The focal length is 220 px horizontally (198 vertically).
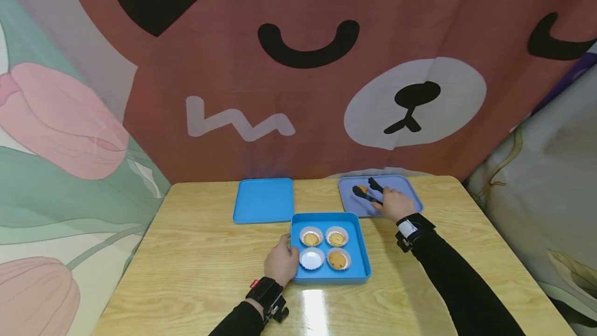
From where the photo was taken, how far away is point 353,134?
603 millimetres

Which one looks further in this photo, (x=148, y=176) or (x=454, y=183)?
(x=454, y=183)

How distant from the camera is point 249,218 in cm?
66.3

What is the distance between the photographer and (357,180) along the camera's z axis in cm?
74.4

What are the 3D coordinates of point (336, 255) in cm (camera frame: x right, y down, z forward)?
(10.3, 24.8, 56.6)

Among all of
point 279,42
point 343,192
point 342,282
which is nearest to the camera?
point 279,42

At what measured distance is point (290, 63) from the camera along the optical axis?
0.43 meters

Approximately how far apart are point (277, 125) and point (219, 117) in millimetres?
150

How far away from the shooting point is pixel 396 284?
520 millimetres

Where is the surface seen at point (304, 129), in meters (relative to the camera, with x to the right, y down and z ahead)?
(0.022, -0.115, 0.584)

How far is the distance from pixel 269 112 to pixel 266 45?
0.529 feet

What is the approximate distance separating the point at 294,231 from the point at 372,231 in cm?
22.2

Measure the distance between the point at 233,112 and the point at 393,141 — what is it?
0.45 meters

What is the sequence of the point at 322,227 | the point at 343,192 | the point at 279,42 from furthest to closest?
the point at 343,192 → the point at 322,227 → the point at 279,42

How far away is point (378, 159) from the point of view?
2.290 ft

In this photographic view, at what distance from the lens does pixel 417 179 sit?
0.78m

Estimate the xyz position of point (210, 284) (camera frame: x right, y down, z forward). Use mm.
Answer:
(-208, 315, 535)

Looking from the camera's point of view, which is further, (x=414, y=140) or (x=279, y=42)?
(x=414, y=140)

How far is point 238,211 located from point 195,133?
0.922ft

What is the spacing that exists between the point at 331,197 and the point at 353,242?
0.583 feet

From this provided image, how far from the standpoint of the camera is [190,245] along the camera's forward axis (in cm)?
60.6

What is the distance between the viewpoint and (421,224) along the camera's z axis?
46.2 cm

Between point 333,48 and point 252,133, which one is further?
point 252,133
